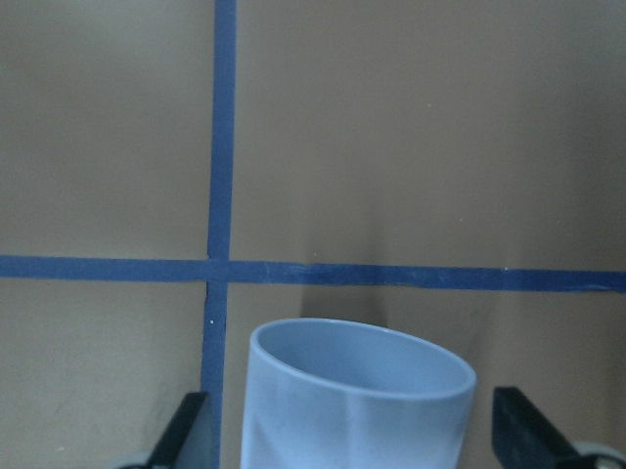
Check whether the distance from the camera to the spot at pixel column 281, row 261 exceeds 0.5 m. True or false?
False

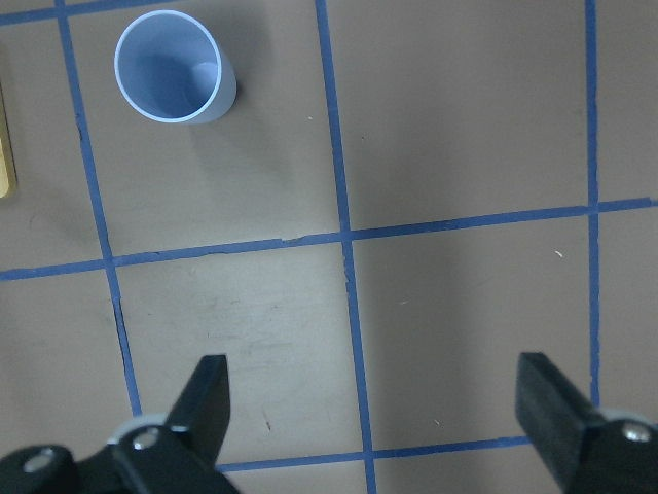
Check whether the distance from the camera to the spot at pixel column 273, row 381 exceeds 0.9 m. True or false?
False

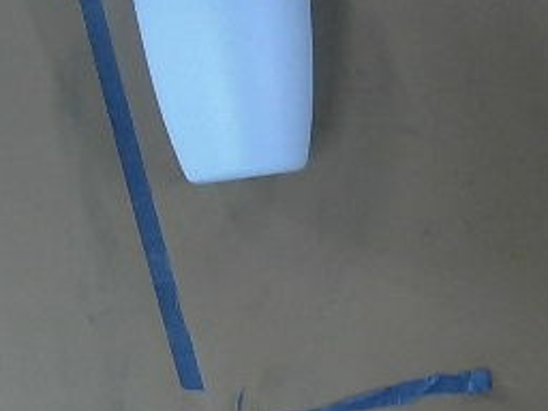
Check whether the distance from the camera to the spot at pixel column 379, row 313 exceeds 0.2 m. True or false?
True

